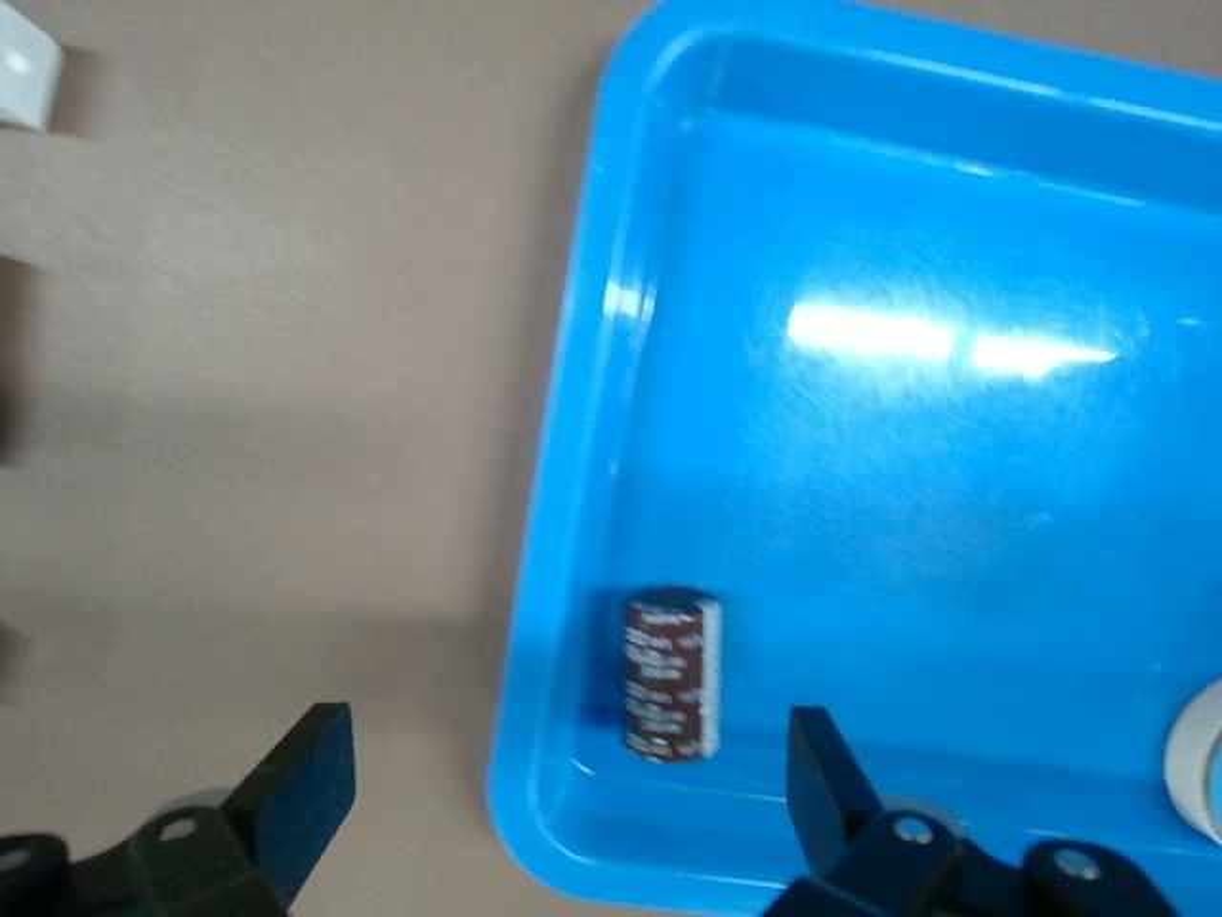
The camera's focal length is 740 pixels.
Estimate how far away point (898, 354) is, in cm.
23.5
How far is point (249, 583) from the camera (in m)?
0.23
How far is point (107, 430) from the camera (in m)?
0.23
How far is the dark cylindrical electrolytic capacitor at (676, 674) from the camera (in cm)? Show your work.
Physical span ≈ 2.7 cm
Endpoints: (625, 674), (718, 674)
Apparent span = 718 - 625 = 93 px
Distance from the camera = focal length · physical span / apparent span = 740 · 2.7 / 93 = 21.5 cm
